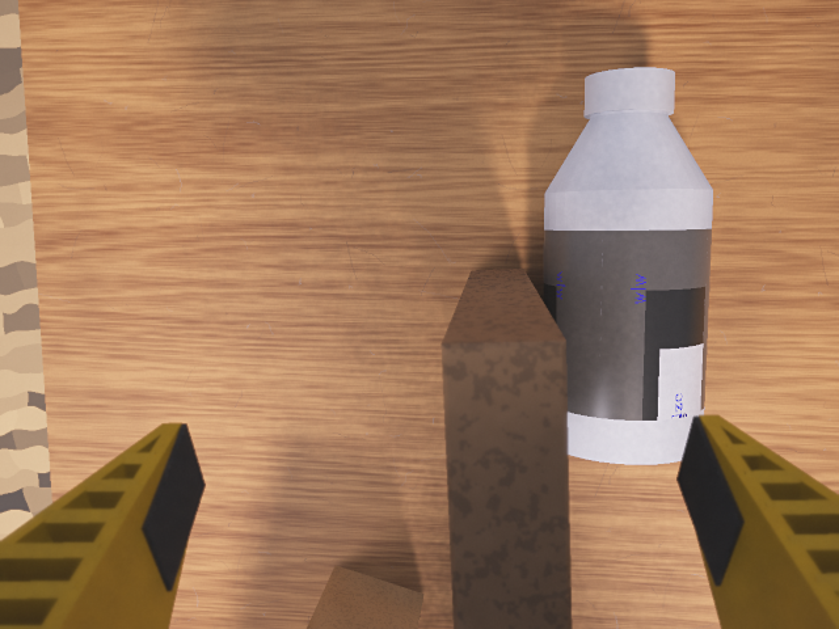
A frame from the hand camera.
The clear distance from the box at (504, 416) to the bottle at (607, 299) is 0.4 cm.
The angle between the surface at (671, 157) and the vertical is 48 degrees.
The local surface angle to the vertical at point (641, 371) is 88 degrees.
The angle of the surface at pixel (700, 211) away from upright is 44 degrees.
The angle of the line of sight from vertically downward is 10 degrees.
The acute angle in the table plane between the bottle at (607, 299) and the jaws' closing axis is 89 degrees.
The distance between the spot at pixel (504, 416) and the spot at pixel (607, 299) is 12.2 cm.
